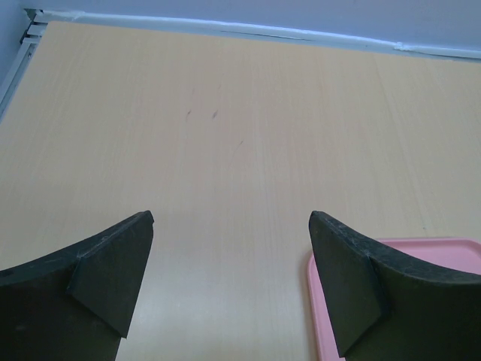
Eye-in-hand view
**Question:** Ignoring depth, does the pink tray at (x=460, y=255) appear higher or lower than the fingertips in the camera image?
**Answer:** Lower.

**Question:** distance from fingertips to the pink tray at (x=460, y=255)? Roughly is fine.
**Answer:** Roughly 0.31 m.

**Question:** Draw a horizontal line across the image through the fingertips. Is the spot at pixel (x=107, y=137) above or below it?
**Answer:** Above.

